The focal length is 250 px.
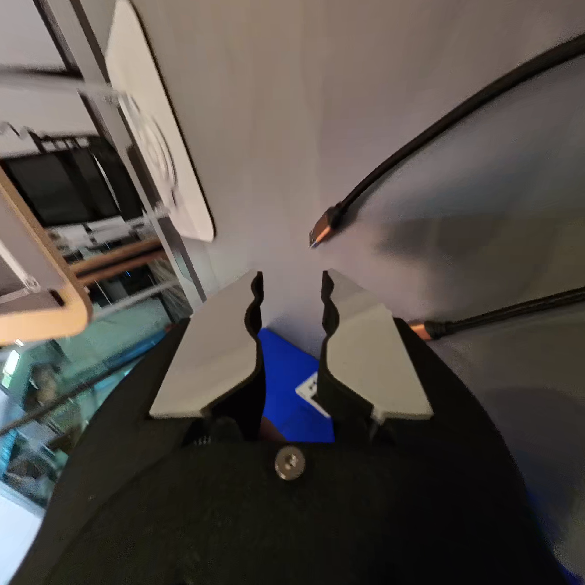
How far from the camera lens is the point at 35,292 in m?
0.257

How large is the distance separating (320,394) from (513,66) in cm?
11.7

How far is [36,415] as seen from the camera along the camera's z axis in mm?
1337

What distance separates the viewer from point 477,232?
10.1cm

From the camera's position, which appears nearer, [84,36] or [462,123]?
[462,123]

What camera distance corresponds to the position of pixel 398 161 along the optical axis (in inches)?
4.17

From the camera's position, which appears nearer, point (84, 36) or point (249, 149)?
point (249, 149)

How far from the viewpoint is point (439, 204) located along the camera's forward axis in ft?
0.352

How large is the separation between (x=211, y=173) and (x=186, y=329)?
21.2 centimetres

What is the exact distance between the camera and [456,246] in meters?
0.109

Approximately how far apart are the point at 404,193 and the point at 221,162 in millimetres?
173

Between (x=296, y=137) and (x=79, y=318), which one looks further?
(x=79, y=318)

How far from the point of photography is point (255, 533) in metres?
0.040

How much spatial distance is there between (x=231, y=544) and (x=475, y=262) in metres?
0.124

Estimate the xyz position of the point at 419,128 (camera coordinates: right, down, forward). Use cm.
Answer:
(5.1, -6.7, 10.0)

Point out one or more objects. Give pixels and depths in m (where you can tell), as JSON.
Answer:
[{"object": "black braided USB cable", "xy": [443, 126]}, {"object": "copper plug", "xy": [323, 229], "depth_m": 0.148}]

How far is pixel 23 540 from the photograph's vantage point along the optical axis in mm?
2439

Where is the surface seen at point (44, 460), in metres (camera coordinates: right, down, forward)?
(-3.696, 2.513, 3.664)
